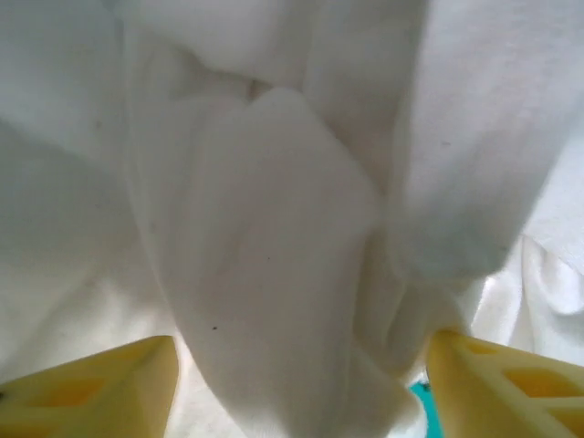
| point (57, 391) z distance from camera | 7.0 centimeters |
| point (235, 86) camera range | 10.2 centimeters |
| depth at point (203, 258) | 9.0 centimeters |
| 3D dist point (215, 335) to point (203, 258) | 1.9 centimeters |
| point (268, 399) depth value | 8.4 centimeters |
| depth at point (279, 286) | 8.6 centimeters |
